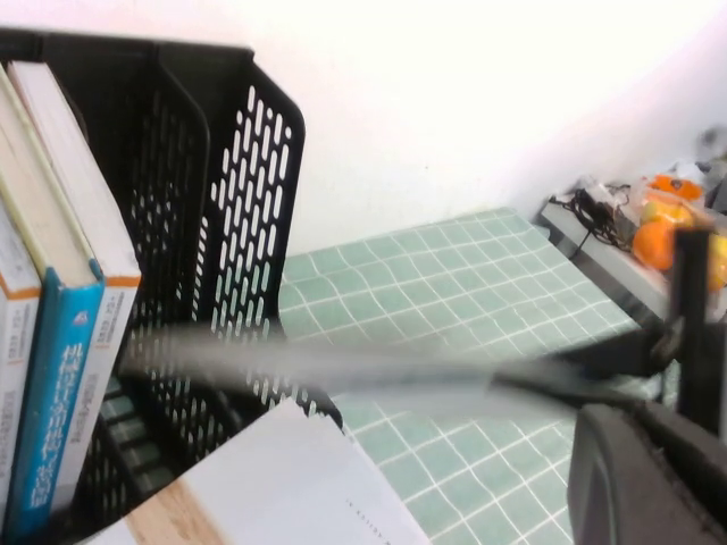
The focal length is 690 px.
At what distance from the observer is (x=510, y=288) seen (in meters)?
0.938

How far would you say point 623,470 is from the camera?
89mm

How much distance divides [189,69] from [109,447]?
26.4 cm

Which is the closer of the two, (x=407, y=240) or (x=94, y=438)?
(x=94, y=438)

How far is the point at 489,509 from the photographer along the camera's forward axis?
647 mm

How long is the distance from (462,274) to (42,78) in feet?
2.089

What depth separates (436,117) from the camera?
2.565 ft

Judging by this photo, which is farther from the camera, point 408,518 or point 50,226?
point 408,518

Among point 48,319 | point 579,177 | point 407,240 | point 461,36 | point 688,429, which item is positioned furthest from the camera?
point 579,177

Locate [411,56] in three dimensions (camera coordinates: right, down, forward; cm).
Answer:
(4.5, -22.1, 67.9)

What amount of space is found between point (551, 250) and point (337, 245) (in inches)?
14.86

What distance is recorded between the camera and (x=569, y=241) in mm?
1151

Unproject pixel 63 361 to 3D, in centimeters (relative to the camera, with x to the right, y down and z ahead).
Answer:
(-13.3, 3.5, 30.5)

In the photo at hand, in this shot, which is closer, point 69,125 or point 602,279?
point 69,125

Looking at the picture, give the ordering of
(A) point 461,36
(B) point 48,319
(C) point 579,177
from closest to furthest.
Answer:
1. (B) point 48,319
2. (A) point 461,36
3. (C) point 579,177

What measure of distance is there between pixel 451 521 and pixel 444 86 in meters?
0.443

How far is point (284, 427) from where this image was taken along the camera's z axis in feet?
1.579

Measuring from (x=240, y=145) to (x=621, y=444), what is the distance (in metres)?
0.468

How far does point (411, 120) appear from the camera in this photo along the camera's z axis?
29.82 inches

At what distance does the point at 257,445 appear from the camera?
46.4cm

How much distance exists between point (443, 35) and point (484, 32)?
6.0 centimetres

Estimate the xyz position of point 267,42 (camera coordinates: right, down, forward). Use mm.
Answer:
(-79, -193, 559)

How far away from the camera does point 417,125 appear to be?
0.771 meters
